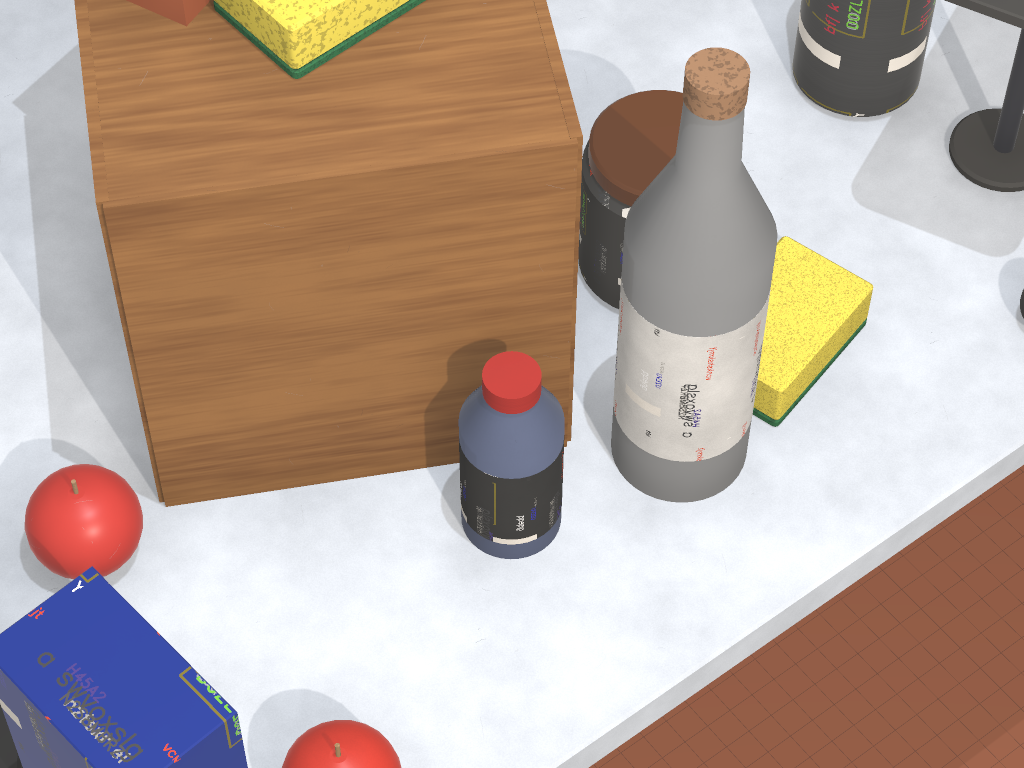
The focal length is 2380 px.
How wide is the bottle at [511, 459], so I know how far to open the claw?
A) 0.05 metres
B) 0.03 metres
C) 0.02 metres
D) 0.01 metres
A
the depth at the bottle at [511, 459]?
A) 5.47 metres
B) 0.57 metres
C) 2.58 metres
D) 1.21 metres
D
